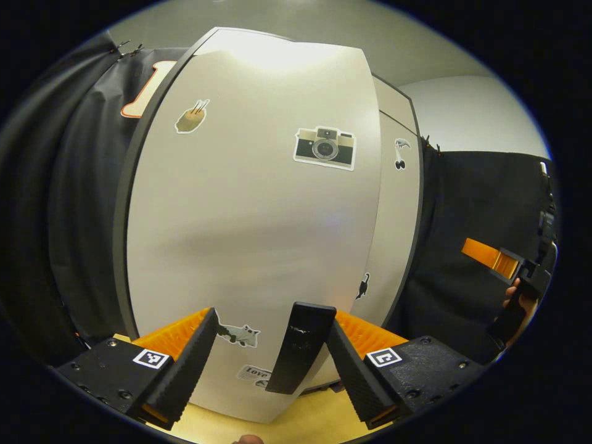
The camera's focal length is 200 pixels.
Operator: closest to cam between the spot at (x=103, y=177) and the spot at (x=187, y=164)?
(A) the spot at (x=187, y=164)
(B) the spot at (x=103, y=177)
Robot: A
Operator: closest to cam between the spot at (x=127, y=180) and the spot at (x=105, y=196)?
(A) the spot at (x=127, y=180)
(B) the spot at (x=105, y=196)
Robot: A
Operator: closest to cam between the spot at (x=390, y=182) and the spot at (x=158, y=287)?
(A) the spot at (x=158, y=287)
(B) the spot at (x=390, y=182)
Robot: A
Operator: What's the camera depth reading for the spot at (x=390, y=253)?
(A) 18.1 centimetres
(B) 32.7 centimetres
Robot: B
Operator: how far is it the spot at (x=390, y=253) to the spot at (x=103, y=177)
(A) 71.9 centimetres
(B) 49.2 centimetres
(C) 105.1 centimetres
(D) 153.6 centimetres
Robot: A
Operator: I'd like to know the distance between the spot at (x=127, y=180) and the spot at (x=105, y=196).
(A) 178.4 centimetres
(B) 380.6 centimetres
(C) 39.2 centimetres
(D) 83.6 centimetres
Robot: C
